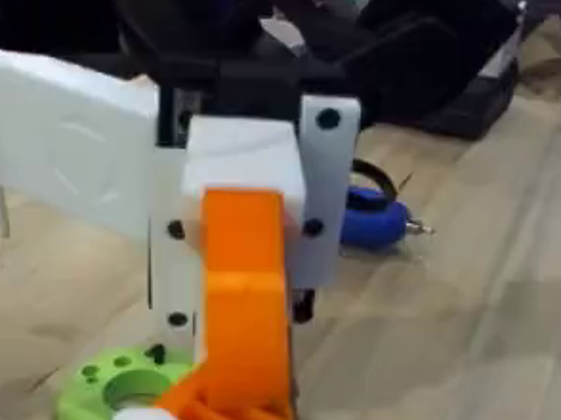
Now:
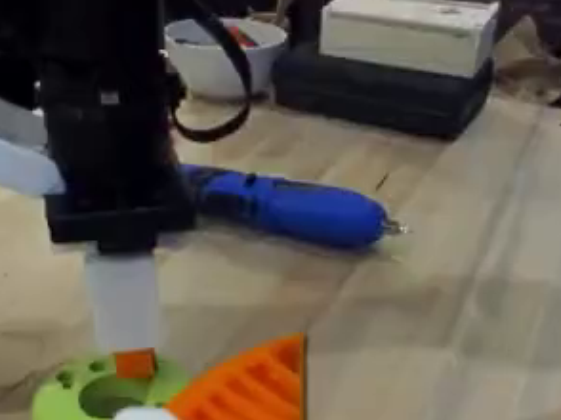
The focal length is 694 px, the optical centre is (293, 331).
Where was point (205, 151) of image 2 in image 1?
hidden
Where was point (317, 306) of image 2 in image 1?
[339, 305]
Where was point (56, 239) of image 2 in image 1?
moved
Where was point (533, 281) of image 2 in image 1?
[557, 282]
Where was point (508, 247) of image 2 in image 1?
[532, 247]
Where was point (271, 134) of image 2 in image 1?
hidden
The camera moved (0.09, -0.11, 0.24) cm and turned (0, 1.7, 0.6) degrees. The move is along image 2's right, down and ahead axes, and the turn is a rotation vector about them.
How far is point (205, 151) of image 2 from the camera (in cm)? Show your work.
Same point in image 1: hidden, so can't triangulate
Estimated depth ≈ 72.6 cm
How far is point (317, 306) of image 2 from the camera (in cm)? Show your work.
Same point in image 1: (339, 305)
Lens distortion: small
With the camera's turn undone = (339, 305) rotated by (0, -1.7, -0.6) degrees = (318, 305)
Disparity in x = 318 − 317 = 1 px, too small to triangulate
Estimated depth ≈ 50.5 cm
